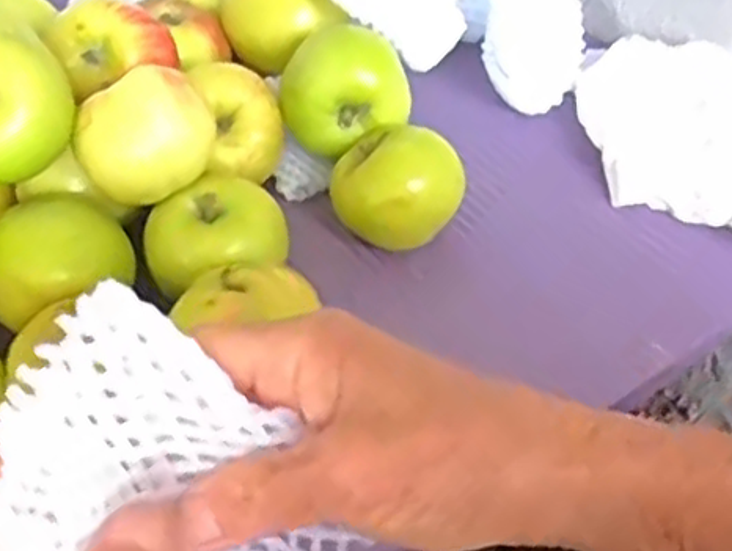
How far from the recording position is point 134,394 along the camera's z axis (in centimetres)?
25.0

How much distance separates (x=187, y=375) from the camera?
25.5 centimetres

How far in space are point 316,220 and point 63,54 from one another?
0.146 metres

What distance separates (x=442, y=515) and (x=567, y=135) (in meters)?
0.313

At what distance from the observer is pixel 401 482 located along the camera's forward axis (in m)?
0.238

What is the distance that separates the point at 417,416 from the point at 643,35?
1.262 ft

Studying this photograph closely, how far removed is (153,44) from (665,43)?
28.6cm

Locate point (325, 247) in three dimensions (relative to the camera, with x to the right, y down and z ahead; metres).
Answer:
(-0.020, -0.014, 0.460)

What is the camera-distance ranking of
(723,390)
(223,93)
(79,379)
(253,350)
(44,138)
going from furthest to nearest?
(723,390), (223,93), (44,138), (253,350), (79,379)

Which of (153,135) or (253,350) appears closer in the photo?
(253,350)

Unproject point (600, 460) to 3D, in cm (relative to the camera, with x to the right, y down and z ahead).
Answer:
(6.2, 4.9, 24.3)

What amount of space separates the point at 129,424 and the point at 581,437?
121 mm

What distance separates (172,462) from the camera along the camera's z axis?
0.261 metres

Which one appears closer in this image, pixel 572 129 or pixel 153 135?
pixel 153 135

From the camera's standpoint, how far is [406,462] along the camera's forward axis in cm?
23.8

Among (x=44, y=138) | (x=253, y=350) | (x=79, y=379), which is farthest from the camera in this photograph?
(x=44, y=138)

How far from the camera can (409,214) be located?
1.414 feet

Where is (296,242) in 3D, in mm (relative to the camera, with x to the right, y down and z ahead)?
(-35, -16, 464)

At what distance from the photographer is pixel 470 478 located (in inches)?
9.32

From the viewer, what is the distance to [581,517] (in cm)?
24.3

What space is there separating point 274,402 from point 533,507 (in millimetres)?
77

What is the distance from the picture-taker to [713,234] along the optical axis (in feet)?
1.497
